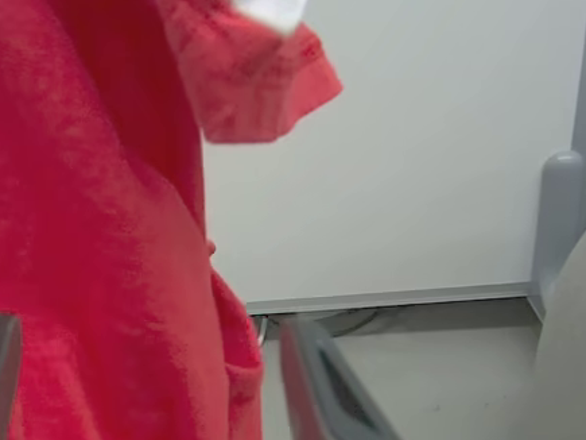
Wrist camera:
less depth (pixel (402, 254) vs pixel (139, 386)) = pixel (139, 386)
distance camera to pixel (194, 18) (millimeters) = 106
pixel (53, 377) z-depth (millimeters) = 142
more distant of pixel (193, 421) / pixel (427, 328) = pixel (427, 328)
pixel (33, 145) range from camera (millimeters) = 134
